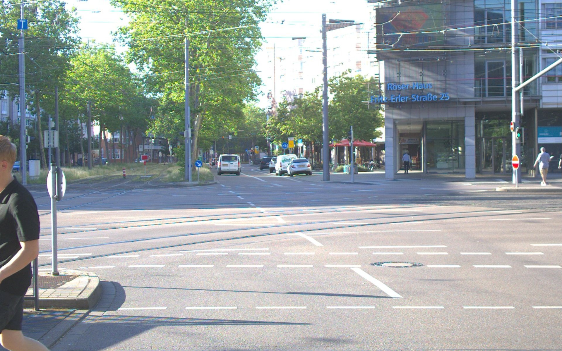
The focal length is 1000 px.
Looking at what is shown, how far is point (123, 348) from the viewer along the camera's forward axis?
27.1ft

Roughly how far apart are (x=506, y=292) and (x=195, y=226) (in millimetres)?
11546

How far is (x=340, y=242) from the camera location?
1822 centimetres

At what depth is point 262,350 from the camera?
8.12 m

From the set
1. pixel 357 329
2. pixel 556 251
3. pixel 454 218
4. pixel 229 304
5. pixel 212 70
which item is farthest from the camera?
pixel 212 70

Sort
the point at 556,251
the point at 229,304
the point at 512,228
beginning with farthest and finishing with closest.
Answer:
the point at 512,228, the point at 556,251, the point at 229,304

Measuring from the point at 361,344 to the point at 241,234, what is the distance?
40.4 feet

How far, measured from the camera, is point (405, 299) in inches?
434

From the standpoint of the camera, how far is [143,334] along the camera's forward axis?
8.83 m

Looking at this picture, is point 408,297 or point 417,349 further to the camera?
point 408,297

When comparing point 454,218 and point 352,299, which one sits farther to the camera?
point 454,218

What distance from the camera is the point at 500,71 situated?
72244 mm

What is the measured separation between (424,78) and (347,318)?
5546 cm

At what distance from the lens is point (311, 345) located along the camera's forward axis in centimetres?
826

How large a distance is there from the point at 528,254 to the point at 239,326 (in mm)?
7984

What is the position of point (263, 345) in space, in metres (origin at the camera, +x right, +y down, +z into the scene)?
(-0.13, 1.43, 8.32)

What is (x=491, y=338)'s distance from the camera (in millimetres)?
8583

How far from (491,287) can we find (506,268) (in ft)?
6.95

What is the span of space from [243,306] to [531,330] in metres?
2.99

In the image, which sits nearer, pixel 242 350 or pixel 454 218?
pixel 242 350

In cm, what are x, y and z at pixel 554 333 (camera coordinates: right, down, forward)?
(243, 142, 887)

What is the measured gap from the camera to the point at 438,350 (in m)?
8.05

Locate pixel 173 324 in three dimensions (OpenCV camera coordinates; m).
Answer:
(-0.99, 1.42, 9.40)
